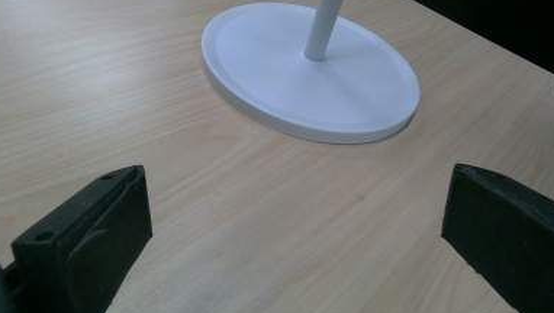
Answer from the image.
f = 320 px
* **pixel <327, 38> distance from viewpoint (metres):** 0.28
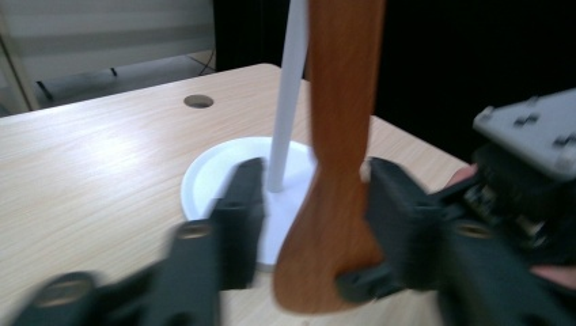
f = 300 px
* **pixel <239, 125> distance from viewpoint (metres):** 0.47
